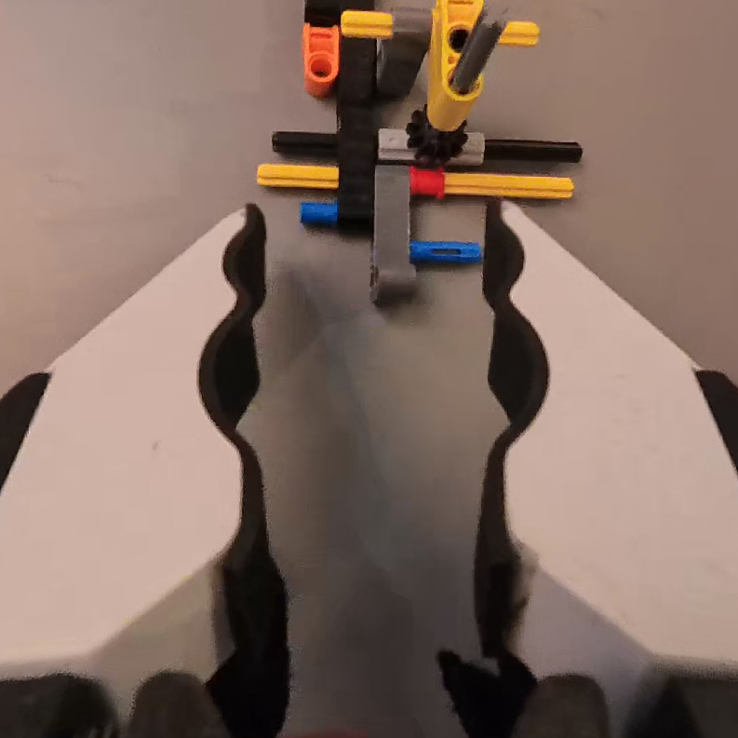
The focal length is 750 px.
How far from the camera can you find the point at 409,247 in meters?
0.16

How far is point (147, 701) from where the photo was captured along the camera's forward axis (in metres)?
0.06

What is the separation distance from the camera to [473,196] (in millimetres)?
172

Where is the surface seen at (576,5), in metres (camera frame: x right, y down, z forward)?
(0.051, -0.091, 0.176)

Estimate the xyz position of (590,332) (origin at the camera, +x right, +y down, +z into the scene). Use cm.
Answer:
(2.9, -0.6, 9.9)

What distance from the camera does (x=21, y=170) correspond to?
16.1 cm

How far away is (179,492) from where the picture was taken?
0.08 m

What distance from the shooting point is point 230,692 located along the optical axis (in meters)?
0.16

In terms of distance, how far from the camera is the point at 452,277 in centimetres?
17.1

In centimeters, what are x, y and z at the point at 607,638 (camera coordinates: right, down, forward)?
(2.0, 2.2, 6.7)

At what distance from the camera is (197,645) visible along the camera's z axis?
0.07 m

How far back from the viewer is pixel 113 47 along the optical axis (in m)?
0.16
